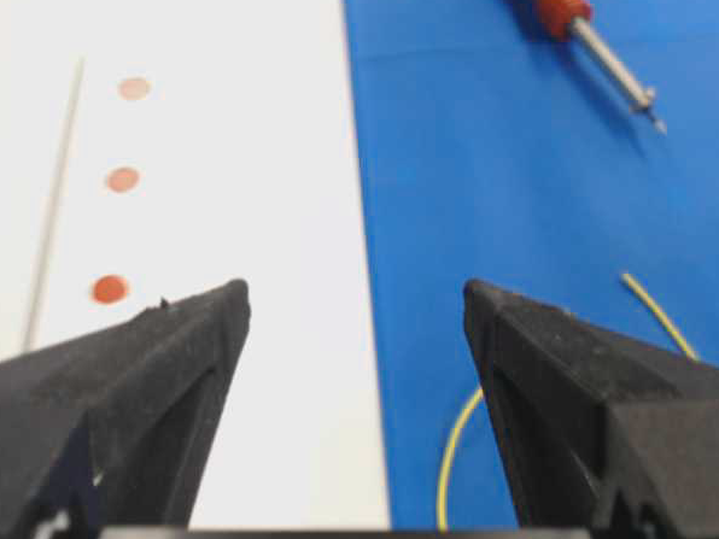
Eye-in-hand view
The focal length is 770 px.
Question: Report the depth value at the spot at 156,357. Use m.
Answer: 0.099

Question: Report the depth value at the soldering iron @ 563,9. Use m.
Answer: 0.432

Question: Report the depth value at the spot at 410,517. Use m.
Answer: 0.297

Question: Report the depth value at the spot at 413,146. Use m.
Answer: 0.403

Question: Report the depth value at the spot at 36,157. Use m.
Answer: 0.387

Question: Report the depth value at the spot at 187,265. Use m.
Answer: 0.356

